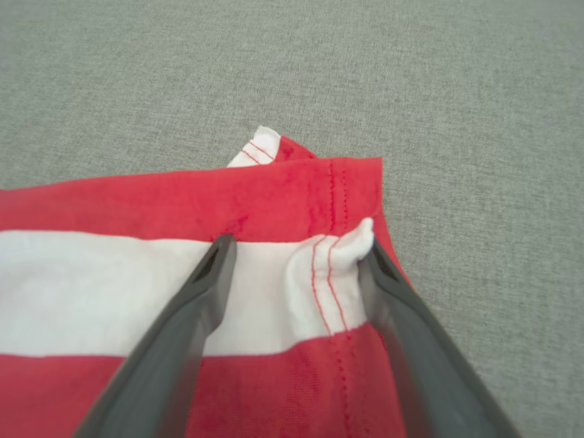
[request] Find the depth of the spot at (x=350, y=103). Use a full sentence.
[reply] From where the picture was taken, the spot at (x=350, y=103) is about 15.7 cm away.
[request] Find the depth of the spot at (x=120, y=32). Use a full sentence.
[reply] From where the picture was taken, the spot at (x=120, y=32) is about 19.0 cm away.
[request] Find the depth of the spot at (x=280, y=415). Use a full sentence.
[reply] From where the picture was taken, the spot at (x=280, y=415) is about 10.4 cm away.
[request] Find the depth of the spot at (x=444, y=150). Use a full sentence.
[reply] From where the picture was taken, the spot at (x=444, y=150) is about 14.4 cm away.
